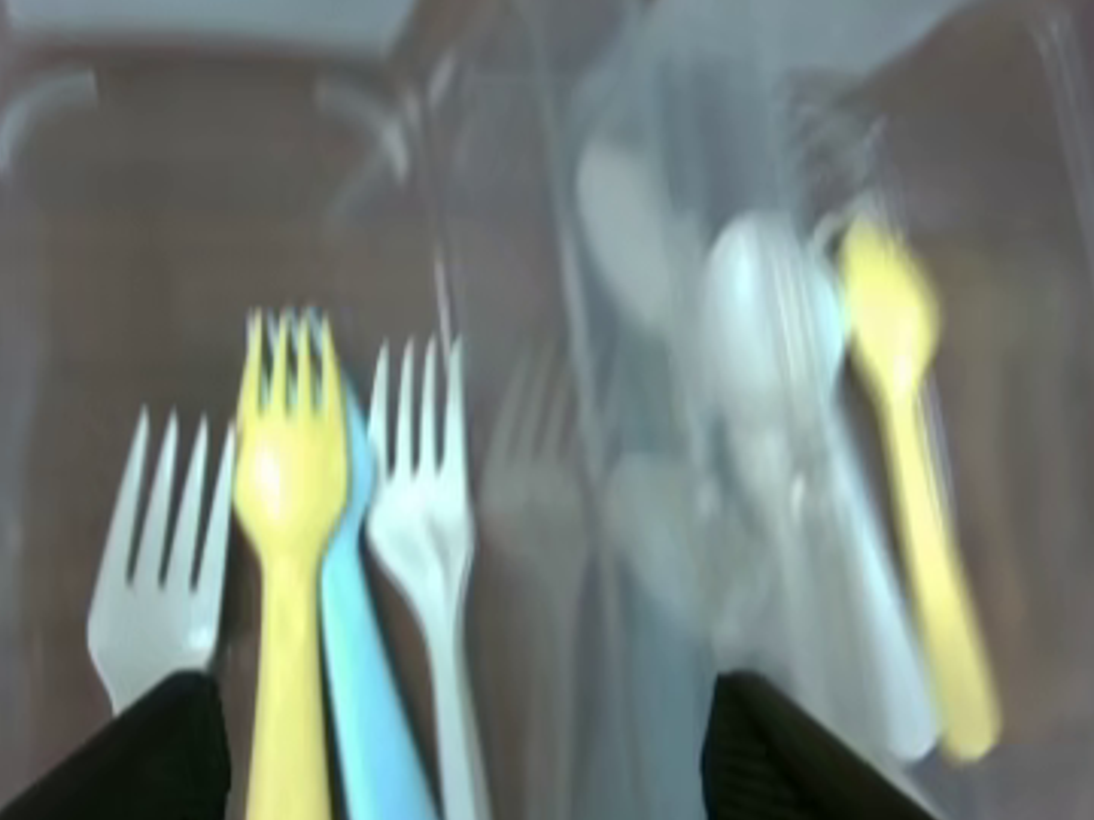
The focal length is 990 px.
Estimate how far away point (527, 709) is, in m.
0.250
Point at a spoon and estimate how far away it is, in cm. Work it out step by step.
Pixel: (888, 290)
Endpoints: (880, 228), (962, 759)
Size in pixels = √((962 − 880)² + (759 − 228)²) = 537 px
Real size ≈ 16.0 cm
Distance from the camera = focal length × real size ÷ size in pixels = 990 × 16.0 ÷ 537 = 29.5 cm
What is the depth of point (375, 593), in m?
0.241
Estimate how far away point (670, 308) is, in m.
0.271
